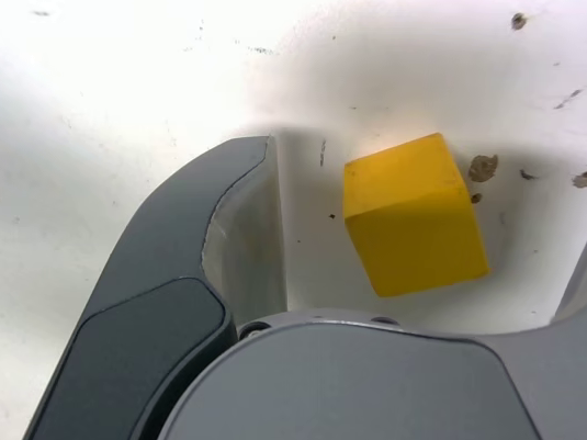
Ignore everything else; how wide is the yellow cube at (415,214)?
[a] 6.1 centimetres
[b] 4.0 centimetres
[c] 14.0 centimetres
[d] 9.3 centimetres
b

